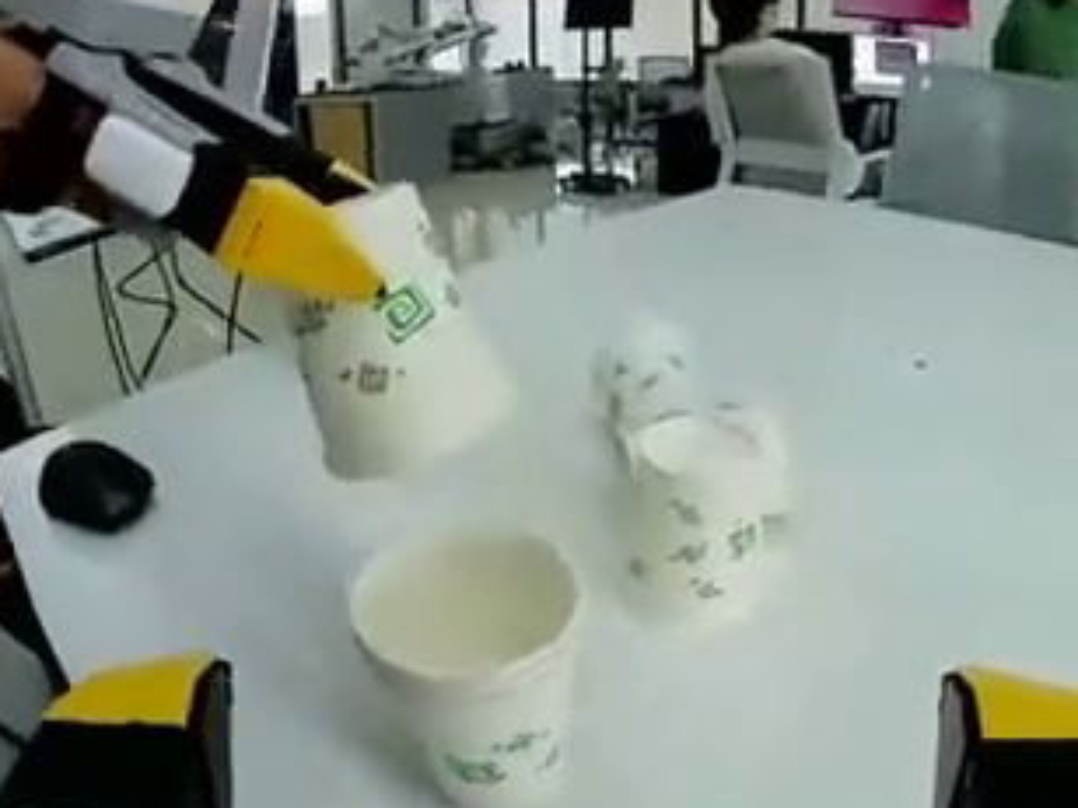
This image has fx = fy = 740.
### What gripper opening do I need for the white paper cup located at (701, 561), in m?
about 0.062 m

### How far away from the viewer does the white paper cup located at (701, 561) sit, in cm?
about 31.0 cm

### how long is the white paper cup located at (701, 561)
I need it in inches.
about 3.7 in

